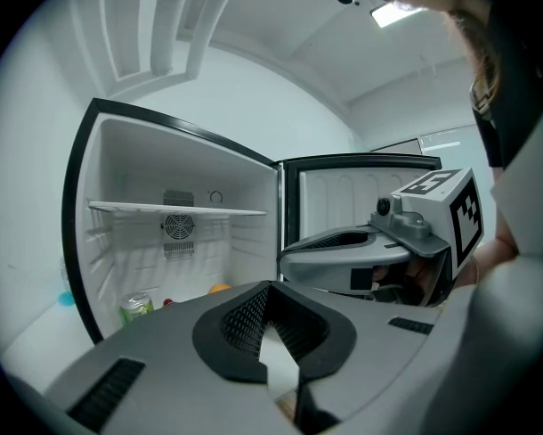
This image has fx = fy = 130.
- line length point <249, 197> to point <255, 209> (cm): 4.8
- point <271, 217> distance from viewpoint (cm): 38.0
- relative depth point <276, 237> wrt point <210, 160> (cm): 9.3
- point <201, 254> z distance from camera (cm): 42.7
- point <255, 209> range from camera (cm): 41.9
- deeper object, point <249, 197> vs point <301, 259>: point <249, 197>
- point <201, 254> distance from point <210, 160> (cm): 31.8
